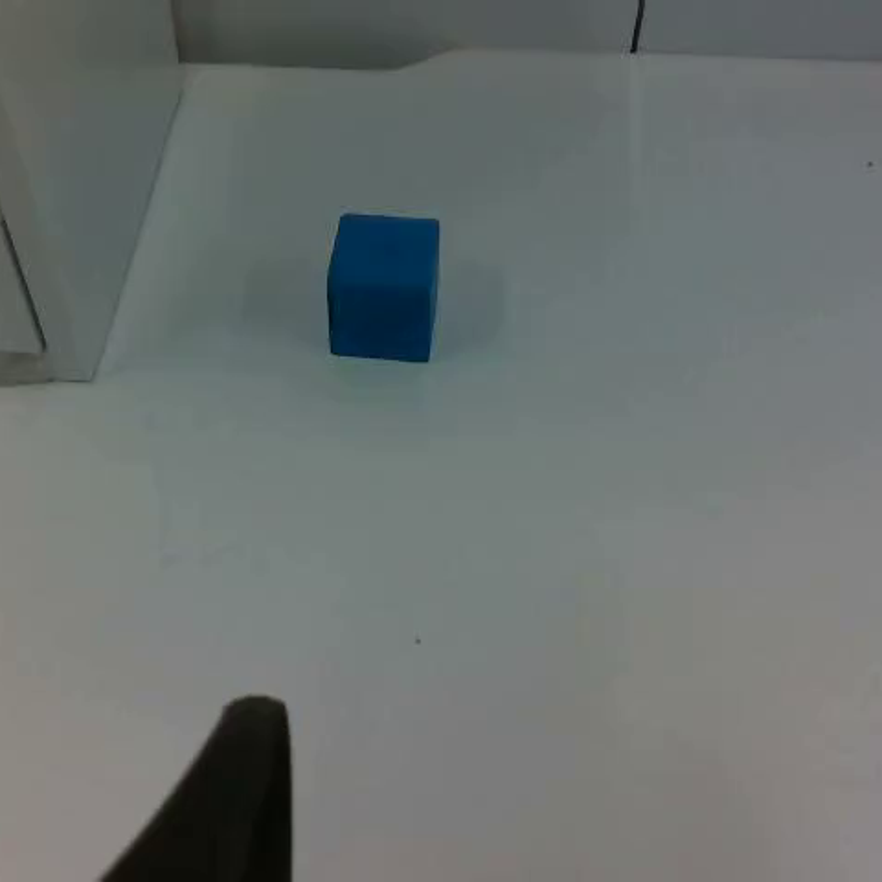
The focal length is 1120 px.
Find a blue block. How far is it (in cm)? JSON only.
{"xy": [383, 274], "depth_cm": 50.6}
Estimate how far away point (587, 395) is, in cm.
52.5
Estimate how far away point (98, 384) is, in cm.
54.2
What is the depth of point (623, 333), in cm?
55.0
